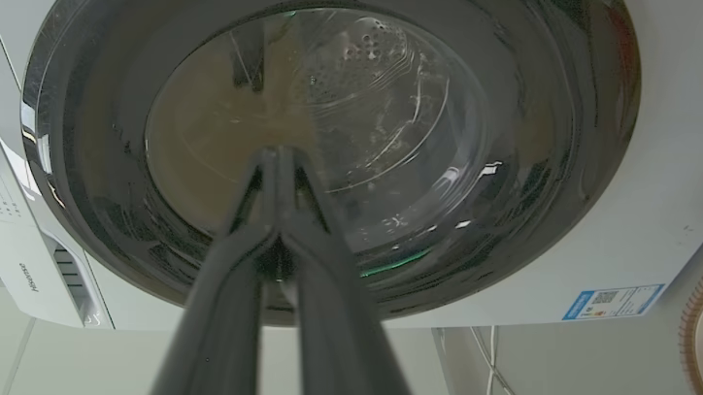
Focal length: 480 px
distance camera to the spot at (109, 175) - 15.7 inches
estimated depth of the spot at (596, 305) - 28.1 inches
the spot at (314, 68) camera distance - 16.6 inches
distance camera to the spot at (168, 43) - 12.2 inches
